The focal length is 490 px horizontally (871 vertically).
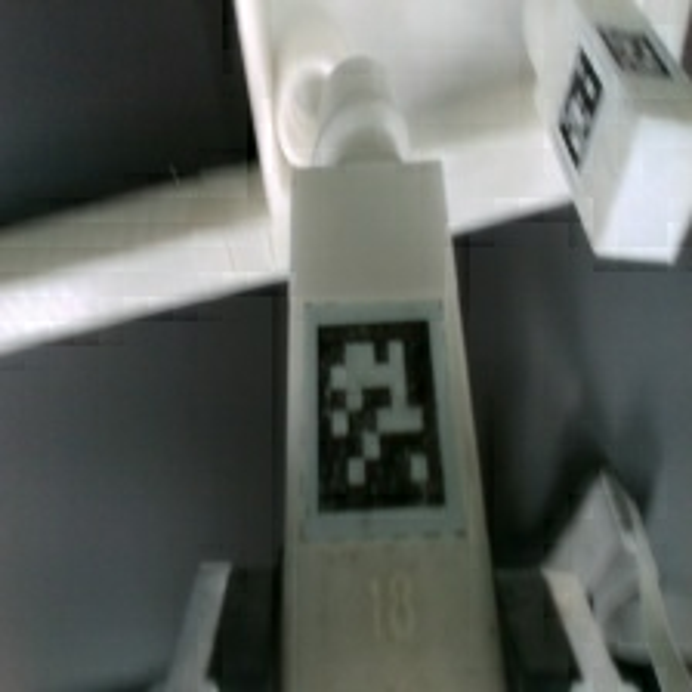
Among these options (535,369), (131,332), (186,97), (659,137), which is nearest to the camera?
(659,137)

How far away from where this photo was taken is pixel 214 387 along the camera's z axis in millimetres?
295

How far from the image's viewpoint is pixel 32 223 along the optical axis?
242mm

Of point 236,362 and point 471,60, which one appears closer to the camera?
point 471,60

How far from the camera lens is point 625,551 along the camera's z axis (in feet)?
1.02

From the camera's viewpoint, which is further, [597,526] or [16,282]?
[597,526]

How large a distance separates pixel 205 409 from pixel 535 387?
0.21 metres

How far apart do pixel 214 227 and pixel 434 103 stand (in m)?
0.11

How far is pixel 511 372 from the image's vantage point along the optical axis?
0.31m

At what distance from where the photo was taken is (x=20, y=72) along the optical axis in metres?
0.22

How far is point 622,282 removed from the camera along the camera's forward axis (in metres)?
0.29

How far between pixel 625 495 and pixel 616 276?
0.10 metres

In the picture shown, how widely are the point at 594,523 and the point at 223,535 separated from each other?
0.26 m

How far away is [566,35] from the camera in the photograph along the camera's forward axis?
0.20 metres

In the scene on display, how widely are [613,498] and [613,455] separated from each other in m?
0.03

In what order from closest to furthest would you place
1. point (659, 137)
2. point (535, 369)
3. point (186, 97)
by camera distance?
point (659, 137), point (186, 97), point (535, 369)

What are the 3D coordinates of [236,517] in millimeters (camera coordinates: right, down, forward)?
(-80, 69, 340)

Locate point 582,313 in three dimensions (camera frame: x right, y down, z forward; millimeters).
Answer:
(139, -9, 295)

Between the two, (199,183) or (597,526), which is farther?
(597,526)

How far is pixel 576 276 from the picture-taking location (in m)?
0.28

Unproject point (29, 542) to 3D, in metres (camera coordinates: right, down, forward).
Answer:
(-0.218, 0.077, 0.332)

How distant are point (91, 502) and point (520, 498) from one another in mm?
297

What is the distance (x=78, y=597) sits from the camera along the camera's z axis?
359 mm
